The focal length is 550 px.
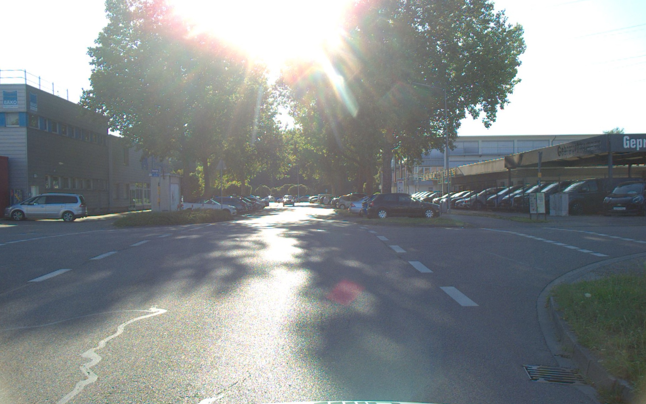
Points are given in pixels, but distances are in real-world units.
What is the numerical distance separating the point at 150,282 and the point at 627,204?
23.4 metres

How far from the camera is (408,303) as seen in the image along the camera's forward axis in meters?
7.94

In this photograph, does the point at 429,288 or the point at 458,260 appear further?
the point at 458,260

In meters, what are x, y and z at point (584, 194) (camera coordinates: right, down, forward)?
(14.23, -0.39, 29.51)

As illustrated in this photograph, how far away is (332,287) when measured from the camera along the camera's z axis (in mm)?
9076

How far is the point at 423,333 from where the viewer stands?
6.40m

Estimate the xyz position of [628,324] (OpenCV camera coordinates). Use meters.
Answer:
(2.72, 1.04, 4.83)

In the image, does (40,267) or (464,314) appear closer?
(464,314)

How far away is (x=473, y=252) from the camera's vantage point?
13.6m

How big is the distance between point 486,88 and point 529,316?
109 ft

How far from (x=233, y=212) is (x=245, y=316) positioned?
115 ft

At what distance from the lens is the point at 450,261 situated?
1220 cm

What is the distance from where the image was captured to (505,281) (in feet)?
31.5

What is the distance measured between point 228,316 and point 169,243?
34.1 feet

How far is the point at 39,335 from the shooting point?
6.32m

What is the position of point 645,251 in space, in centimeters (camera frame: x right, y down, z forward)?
(795, 116, 1338)

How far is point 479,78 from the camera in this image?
36.7 metres

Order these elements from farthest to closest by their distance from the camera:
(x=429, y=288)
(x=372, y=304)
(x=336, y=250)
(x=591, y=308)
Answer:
(x=336, y=250) > (x=429, y=288) > (x=372, y=304) > (x=591, y=308)

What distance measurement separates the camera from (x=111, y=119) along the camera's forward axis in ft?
151

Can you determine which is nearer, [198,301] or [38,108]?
[198,301]

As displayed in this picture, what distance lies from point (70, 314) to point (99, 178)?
4572 centimetres

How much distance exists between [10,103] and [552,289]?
38.8 m

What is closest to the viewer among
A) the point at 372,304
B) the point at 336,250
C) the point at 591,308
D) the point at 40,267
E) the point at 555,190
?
the point at 591,308
